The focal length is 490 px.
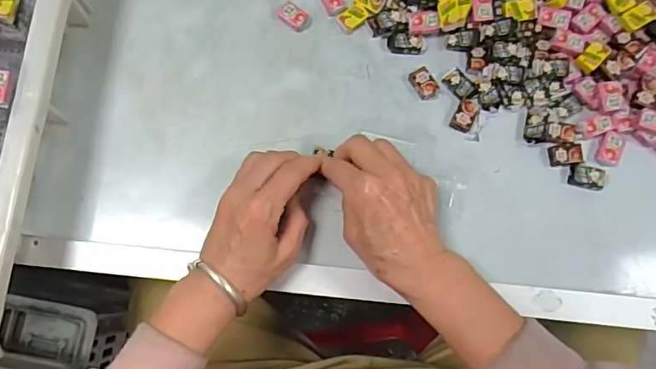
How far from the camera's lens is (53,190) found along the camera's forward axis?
0.409 meters

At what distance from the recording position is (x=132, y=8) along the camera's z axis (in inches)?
17.52

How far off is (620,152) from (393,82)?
19.4cm

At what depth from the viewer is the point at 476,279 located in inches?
13.64

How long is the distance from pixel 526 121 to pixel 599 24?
0.104m

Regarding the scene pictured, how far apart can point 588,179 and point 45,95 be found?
0.440 metres

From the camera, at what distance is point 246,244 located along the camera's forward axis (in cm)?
34.5

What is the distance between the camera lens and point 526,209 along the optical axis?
42.0 cm

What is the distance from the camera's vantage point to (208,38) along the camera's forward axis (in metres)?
0.443

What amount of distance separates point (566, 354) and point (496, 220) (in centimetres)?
12.4

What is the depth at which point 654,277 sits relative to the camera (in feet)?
1.341

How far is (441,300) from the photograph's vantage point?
1.108ft

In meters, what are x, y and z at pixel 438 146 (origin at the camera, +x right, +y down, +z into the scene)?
(0.094, -0.032, 0.427)

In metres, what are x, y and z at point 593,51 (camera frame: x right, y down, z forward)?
(0.220, -0.110, 0.428)

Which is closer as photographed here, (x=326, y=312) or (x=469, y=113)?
(x=469, y=113)

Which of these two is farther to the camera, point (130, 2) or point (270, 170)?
point (130, 2)

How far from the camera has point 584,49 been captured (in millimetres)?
430

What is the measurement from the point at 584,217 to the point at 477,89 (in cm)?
13.8

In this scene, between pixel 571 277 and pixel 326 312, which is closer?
pixel 571 277

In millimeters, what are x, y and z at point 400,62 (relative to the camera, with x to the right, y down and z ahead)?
(63, -108, 439)

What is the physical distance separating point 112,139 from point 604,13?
436 millimetres

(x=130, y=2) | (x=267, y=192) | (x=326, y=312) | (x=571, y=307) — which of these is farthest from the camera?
(x=326, y=312)

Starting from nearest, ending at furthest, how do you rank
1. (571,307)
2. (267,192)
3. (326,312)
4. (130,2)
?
(267,192) → (571,307) → (130,2) → (326,312)
